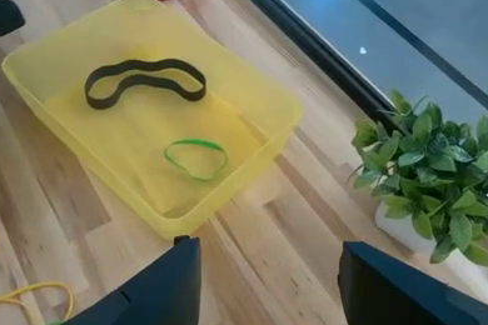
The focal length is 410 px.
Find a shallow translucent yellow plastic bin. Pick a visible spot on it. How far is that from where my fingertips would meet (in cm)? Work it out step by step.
Where the fingertips would meet: at (276, 251), depth ≈ 10.9 cm
Shallow translucent yellow plastic bin: at (244, 118), depth ≈ 46.7 cm
Forward = object depth − fingertip depth = 46.7 − 10.9 = 35.8 cm
Right of the fingertips ≈ -0.1 cm
Down from the fingertips ≈ -9.2 cm
Straight-line distance = √(forward² + right² + down²) = √(35.8² + (-0.1)² + (-9.2)²) = 37.0 cm
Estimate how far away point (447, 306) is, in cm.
6.7
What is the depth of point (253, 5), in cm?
57.8
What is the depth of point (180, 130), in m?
0.449
